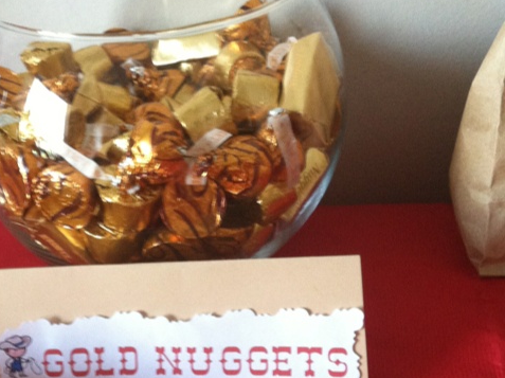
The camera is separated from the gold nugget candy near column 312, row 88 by 49.0 cm.
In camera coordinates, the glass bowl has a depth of 48.2 cm.
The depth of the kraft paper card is 47.4 cm.
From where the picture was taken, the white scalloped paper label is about 47.5 cm away.
